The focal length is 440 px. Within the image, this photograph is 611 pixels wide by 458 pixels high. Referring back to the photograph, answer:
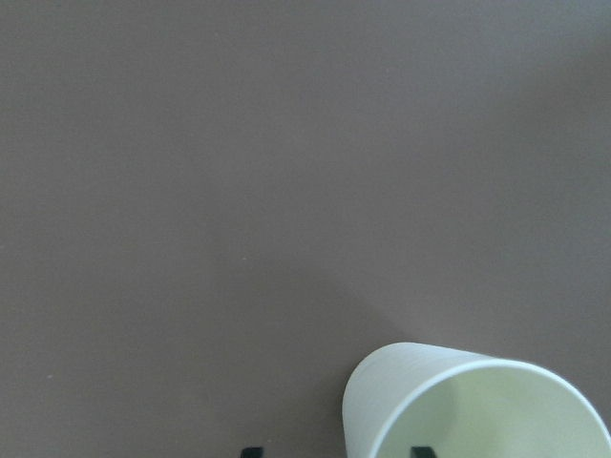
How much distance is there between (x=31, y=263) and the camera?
190 millimetres

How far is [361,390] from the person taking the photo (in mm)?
177

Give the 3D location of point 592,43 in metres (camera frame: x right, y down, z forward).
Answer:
(0.145, -0.095, 0.223)

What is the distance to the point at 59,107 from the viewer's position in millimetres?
195

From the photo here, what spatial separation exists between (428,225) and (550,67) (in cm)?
10.2

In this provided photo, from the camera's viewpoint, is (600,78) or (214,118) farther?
(600,78)

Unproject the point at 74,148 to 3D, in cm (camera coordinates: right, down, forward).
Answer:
(-10.1, -3.7, 19.5)

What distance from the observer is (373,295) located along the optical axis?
0.668 ft

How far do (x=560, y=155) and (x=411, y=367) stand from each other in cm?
13.5

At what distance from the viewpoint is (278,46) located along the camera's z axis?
207 mm

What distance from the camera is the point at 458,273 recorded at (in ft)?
0.684

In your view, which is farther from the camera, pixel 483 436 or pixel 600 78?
pixel 600 78

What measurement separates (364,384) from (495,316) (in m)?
0.076

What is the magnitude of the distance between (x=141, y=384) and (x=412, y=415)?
4.78 inches

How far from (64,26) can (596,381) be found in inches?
11.70

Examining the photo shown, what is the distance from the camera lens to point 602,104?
8.71 inches

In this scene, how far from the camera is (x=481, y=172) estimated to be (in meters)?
0.213

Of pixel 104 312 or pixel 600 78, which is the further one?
pixel 600 78

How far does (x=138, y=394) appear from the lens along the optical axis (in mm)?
191

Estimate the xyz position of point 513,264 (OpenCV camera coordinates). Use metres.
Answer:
(0.099, 0.016, 0.211)

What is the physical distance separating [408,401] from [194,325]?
0.098m
